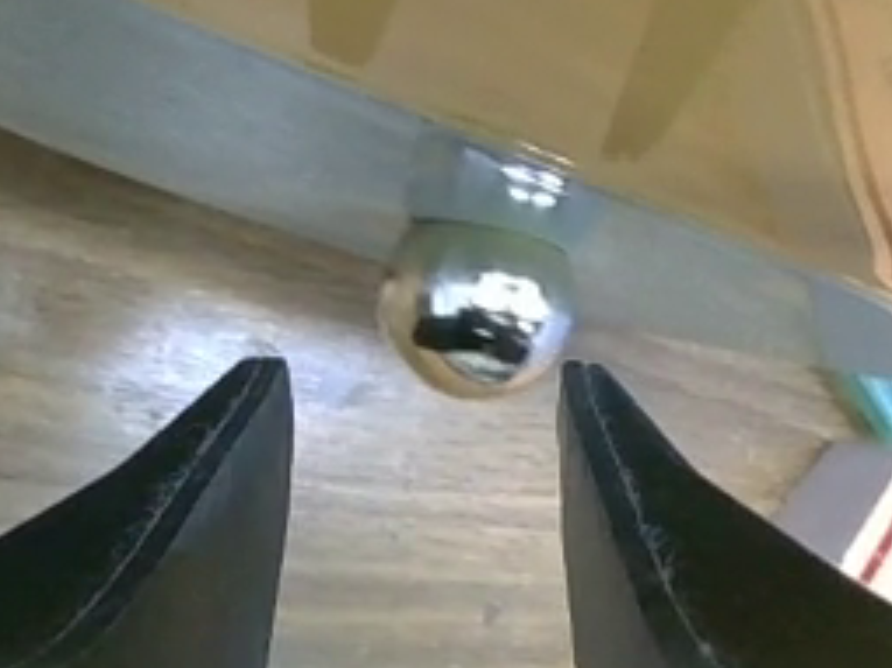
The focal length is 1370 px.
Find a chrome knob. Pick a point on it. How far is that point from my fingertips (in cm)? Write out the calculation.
Where the fingertips would meet: at (422, 403), depth ~ 14.9 cm
Chrome knob: at (477, 299), depth ~ 14.8 cm
Ahead = object depth - fingertip depth = 14.8 - 14.9 = -0.1 cm
Right of the fingertips ~ 0.6 cm
Down from the fingertips ~ -1.1 cm
Straight-line distance = sqrt(ahead**2 + right**2 + down**2) = sqrt((-0.1)**2 + 0.6**2 + (-1.1)**2) = 1.3 cm
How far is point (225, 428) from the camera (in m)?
0.122
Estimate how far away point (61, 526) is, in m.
0.098
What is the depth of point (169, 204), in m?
0.202
